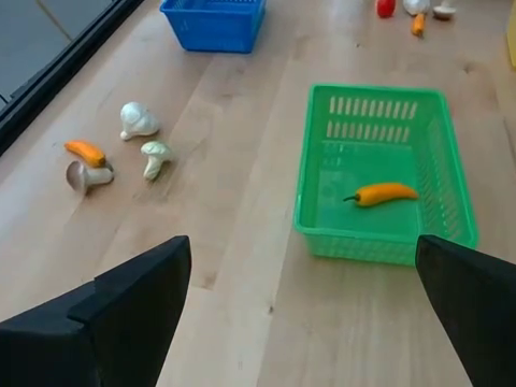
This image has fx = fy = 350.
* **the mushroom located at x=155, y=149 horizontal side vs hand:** left
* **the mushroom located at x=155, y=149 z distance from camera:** 0.308 m
